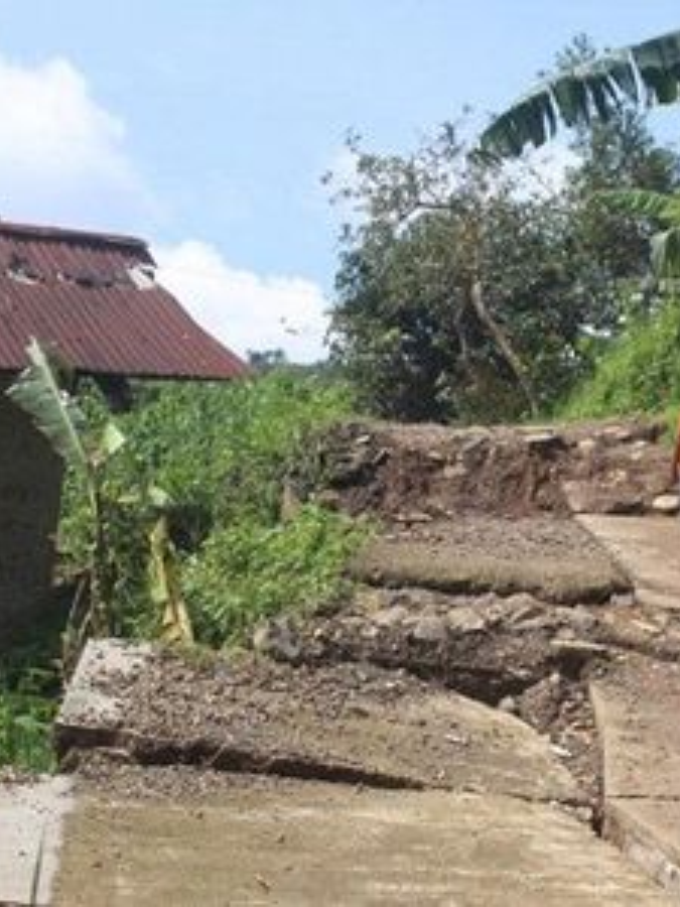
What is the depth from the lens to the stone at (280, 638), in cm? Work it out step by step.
Edges: (252, 643), (301, 643)
True size across the line of sight: about 24.3 cm
Size in pixels = 301 - 252 = 49 px
Focal length: about 1600 px
Distance from the camera = focal length * true size / size in pixels = 1600 * 24.3 / 49 = 793.5 cm
